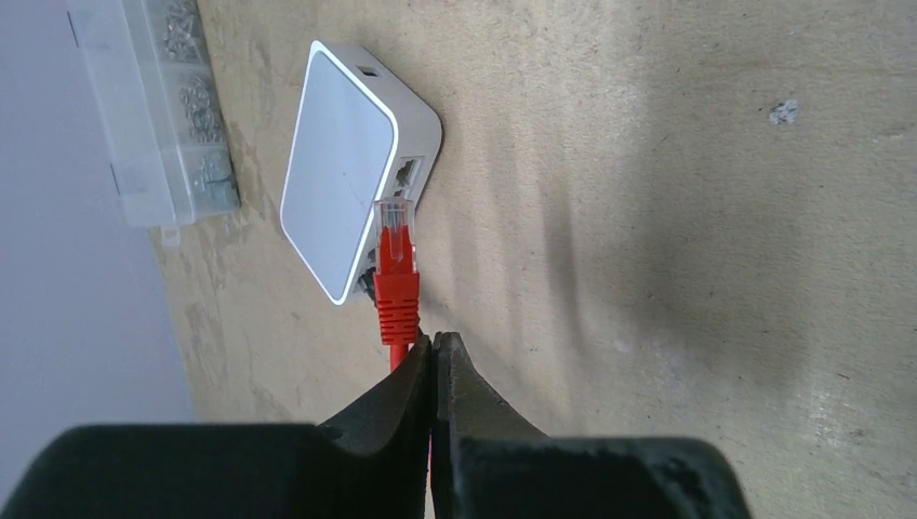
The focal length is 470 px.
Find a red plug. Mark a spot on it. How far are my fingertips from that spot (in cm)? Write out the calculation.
Where the fingertips would meet: pixel (440, 339), depth ≈ 14.8 cm
Red plug: pixel (396, 276), depth ≈ 13.8 cm
Forward = object depth - fingertip depth = 13.8 - 14.8 = -1.0 cm
Right of the fingertips ≈ -1.3 cm
Down from the fingertips ≈ -2.0 cm
Total distance = sqrt(forward^2 + right^2 + down^2) = sqrt((-1.0)^2 + (-1.3)^2 + (-2.0)^2) = 2.6 cm
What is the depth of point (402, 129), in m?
0.170
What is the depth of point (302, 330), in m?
0.314
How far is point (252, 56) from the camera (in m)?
0.274
